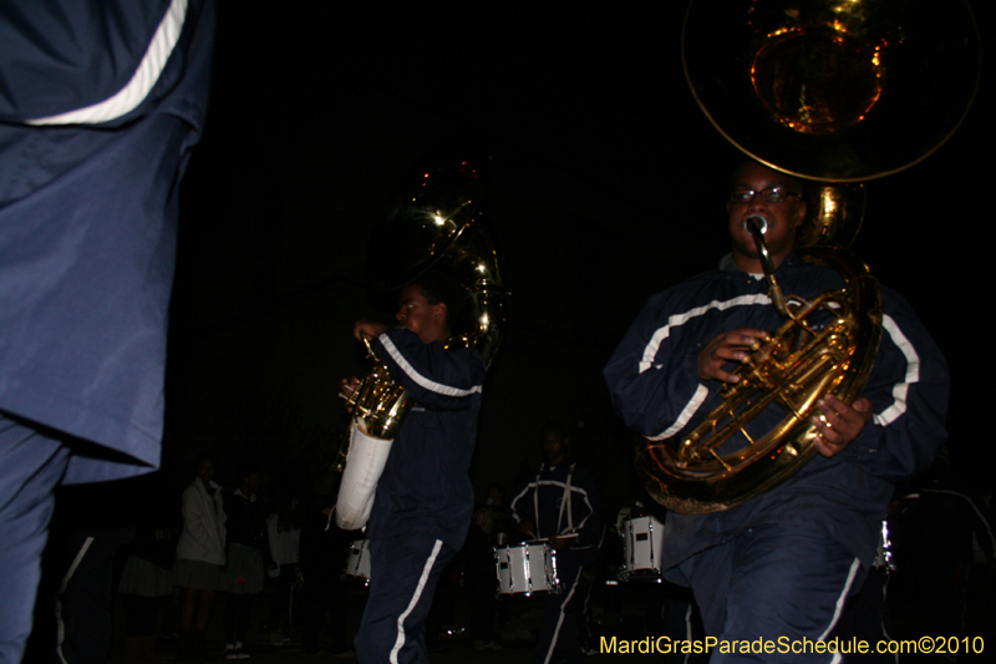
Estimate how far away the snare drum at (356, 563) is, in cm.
536.3
